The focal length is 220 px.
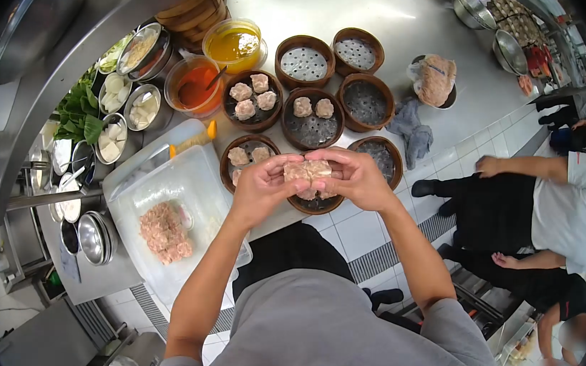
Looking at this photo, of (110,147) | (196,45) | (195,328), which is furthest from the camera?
(196,45)

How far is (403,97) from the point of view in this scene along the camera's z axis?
578 millimetres

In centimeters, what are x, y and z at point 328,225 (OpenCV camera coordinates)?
(23.0, 27.2, 137.6)

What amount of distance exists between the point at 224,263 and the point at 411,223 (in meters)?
0.307

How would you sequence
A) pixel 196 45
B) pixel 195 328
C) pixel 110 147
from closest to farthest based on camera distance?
pixel 195 328
pixel 110 147
pixel 196 45

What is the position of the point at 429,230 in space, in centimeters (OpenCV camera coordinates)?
(104.3, 35.3, 141.7)

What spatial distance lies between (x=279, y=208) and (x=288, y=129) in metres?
0.198

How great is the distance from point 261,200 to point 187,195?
0.284 meters

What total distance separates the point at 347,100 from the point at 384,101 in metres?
0.107

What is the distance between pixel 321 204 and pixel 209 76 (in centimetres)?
42.8

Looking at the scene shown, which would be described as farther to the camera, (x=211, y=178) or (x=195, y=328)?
(x=211, y=178)

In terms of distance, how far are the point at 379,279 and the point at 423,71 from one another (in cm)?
139.3

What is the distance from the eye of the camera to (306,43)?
0.488 metres

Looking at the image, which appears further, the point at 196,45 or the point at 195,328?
the point at 196,45

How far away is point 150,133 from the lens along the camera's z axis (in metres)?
0.518

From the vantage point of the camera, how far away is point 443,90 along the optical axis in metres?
0.449

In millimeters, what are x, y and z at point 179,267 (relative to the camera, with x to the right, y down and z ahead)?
(-293, 213, 481)

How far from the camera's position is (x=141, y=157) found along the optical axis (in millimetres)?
488

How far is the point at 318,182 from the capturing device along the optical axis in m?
0.325

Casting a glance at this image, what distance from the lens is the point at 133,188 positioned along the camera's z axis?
0.481 meters

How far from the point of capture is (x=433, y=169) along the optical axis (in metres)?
1.398

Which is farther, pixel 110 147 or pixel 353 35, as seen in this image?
pixel 353 35

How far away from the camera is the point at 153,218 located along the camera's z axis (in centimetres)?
45.5
